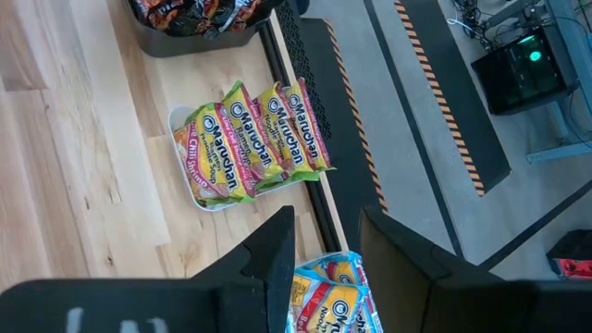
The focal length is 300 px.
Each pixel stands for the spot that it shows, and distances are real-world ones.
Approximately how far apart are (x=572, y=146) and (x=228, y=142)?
272.9cm

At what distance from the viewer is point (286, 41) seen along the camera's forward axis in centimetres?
53.8

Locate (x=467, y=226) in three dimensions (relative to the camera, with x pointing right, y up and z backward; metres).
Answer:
(1.048, -0.360, -1.861)

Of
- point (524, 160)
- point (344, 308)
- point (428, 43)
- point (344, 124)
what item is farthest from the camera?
point (524, 160)

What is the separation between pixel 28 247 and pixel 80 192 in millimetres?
77

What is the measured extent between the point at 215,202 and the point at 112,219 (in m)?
0.133

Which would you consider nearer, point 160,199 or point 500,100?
point 160,199

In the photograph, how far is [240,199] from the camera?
0.354 m

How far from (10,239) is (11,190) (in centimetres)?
5.6

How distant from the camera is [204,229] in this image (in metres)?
0.430

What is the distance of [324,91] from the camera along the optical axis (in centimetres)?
155.3

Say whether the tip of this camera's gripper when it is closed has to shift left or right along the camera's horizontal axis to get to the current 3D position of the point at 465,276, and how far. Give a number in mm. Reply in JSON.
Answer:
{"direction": "right", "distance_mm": 22}

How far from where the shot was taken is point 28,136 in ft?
1.169

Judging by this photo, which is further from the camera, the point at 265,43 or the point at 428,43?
the point at 428,43

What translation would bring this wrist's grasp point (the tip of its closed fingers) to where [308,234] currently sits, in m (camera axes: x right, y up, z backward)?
(0.003, -0.092, -0.394)

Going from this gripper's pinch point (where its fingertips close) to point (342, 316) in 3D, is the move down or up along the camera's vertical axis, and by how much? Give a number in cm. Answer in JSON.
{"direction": "down", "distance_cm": 16.8}

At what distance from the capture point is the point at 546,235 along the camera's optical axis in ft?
7.267

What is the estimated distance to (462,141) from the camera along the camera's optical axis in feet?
6.568

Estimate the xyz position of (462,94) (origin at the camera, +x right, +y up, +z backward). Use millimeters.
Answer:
(1150, 525, -2099)

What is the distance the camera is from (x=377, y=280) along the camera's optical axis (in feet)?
0.279

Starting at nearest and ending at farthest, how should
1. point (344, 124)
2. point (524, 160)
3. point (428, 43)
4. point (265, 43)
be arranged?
point (265, 43)
point (344, 124)
point (428, 43)
point (524, 160)

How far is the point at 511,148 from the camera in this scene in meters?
2.252

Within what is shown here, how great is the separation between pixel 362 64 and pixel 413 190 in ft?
2.609

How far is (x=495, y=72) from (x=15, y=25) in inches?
102.25

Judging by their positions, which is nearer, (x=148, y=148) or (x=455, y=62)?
(x=148, y=148)

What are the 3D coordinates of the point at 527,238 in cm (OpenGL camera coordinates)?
(162.3, -49.6, -210.8)

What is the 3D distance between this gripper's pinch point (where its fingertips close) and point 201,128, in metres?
0.303
